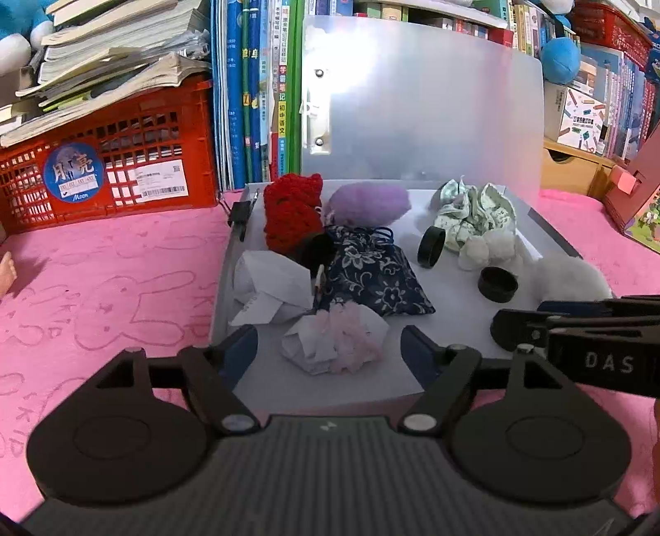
<question>distance camera the red crate at pixel 108,172</question>
<answer>~28.2 centimetres</answer>
<question>Between the black binder clip at pixel 241,214 and the spot at pixel 370,132, which is at greater depth?</question>
<answer>the spot at pixel 370,132</answer>
<question>How distant is the blue floral pouch at pixel 375,276 from the purple pouch at pixel 368,204?</question>
<answer>~6.9 centimetres</answer>
<question>Length of the straight line joining the open translucent box at pixel 553,243 and the green patterned cloth at pixel 474,210?</question>
<answer>~10.2 centimetres</answer>
<question>If I'm looking through this camera, how far away is the pink-white crumpled wad at pixel 336,339?</question>
<answer>~16.8 centimetres</answer>
<question>As seen in the photo, which lies farther from the camera: the blue floral pouch at pixel 375,276 or the green patterned cloth at pixel 474,210?</question>
<answer>the green patterned cloth</answer>
<question>quick q: the purple pouch at pixel 368,204 under 20 centimetres from the cam?</question>
<answer>no</answer>
<question>please estimate depth for the spot at pixel 319,341</question>
<answer>~16.3 centimetres</answer>
